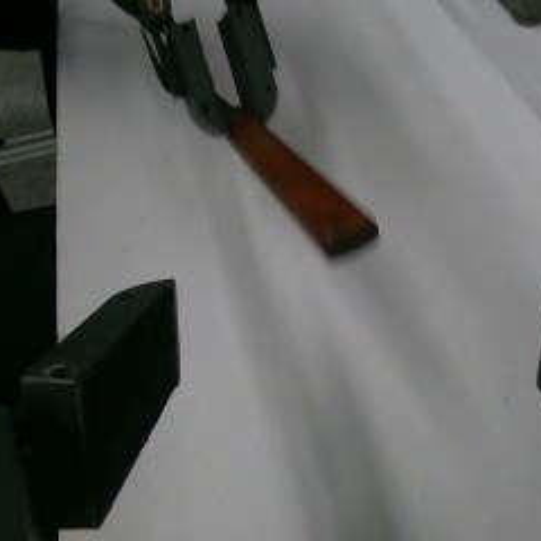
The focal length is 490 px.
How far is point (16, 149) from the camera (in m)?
1.188
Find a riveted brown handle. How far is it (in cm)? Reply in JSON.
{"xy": [339, 226], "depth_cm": 14.2}
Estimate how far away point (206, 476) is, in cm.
16.2
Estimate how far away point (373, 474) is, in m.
0.159
